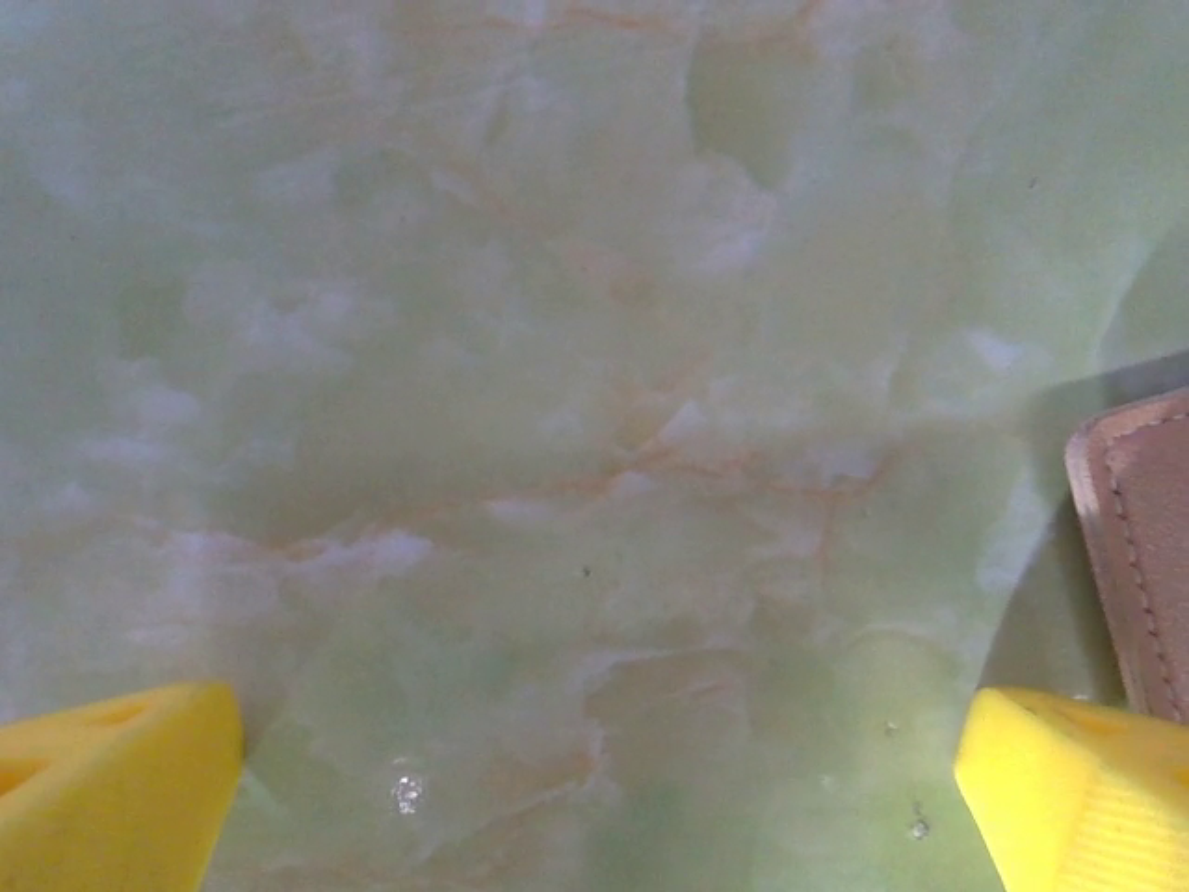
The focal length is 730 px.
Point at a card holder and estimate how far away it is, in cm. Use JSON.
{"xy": [1128, 454], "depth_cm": 9.1}
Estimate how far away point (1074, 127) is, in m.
0.091
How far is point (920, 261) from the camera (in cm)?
9.2
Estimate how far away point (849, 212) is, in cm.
9.2
